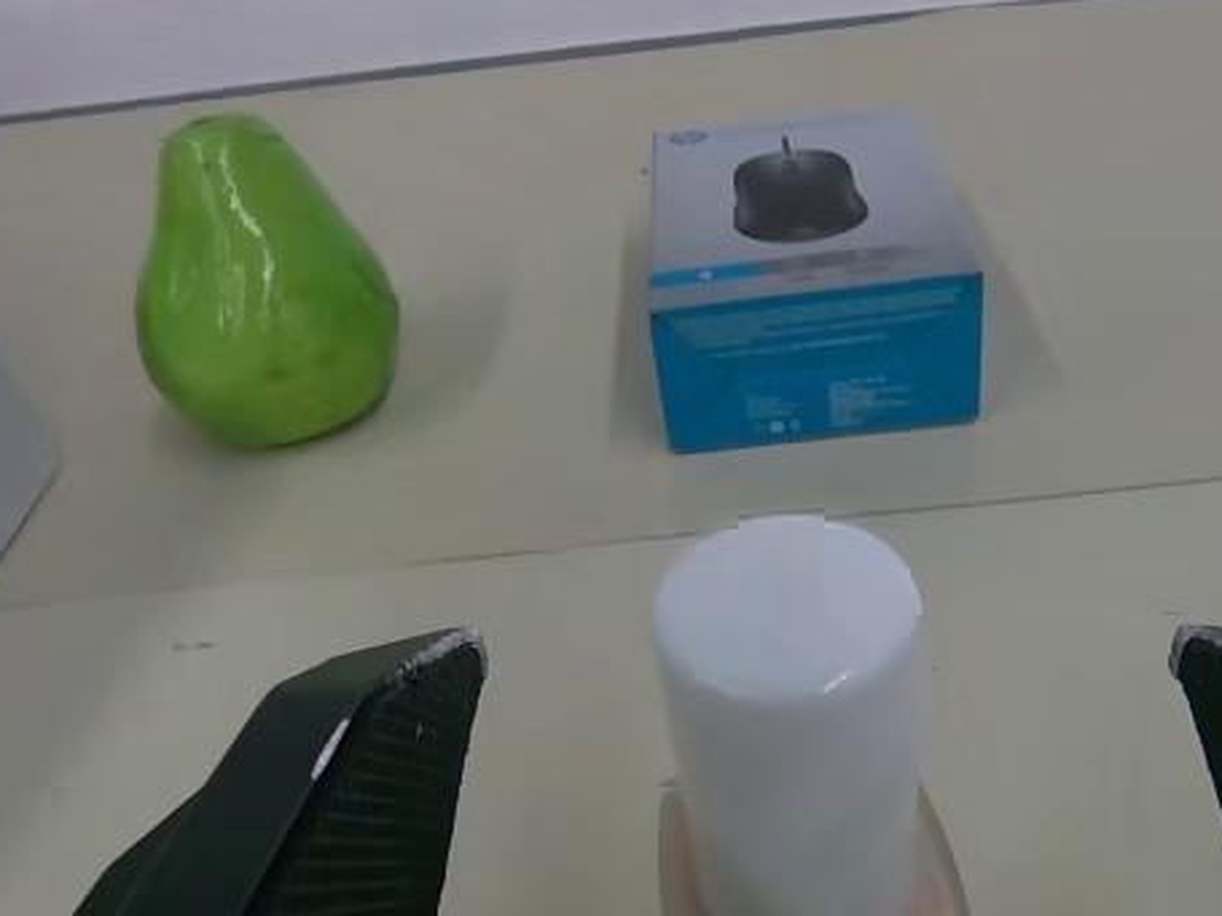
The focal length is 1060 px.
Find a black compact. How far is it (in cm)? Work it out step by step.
Position in the image: (788, 194)
Opposite edges: (737, 190), (858, 190)
Apparent size = 858 - 737 = 121 px
Real size ≈ 3.3 cm
Distance from the camera = focal length · real size / apparent size = 1060 · 3.3 / 121 = 28.9 cm
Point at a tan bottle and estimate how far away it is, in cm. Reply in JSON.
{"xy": [812, 901], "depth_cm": 10.4}
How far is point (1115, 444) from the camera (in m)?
0.275
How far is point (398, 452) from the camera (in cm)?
30.3
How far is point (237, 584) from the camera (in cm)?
26.8
